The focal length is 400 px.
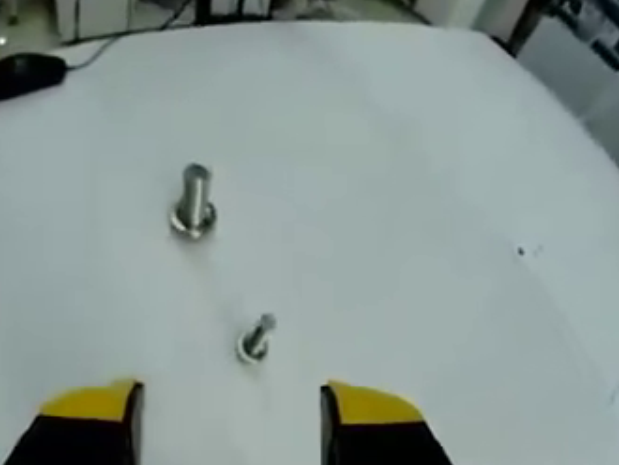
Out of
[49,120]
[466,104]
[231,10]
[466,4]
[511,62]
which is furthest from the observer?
[466,4]

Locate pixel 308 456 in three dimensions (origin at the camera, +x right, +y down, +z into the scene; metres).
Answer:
(0.007, 0.146, 0.232)

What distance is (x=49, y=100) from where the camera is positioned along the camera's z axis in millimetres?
345

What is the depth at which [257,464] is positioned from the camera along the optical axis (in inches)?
8.67

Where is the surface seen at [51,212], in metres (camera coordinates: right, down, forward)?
(-0.207, -0.015, 0.274)

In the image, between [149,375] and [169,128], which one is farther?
[169,128]

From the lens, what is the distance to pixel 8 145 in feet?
0.973

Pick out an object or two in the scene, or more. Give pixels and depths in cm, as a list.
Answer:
- small bolt (256,340): 23.8 cm
- black mouse (17,75): 32.1 cm
- large bolt (196,205): 27.4 cm

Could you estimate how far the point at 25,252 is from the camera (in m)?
0.247

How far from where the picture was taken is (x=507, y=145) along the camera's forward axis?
547 millimetres

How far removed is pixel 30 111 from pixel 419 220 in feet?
1.371

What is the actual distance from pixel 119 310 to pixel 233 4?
6.765 ft

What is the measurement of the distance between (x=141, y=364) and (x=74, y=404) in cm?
16.5

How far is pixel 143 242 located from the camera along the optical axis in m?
0.286

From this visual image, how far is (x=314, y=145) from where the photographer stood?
0.409 meters

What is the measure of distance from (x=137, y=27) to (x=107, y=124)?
1788 millimetres

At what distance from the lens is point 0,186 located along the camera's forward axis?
269mm

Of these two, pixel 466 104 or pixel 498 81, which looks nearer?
pixel 466 104
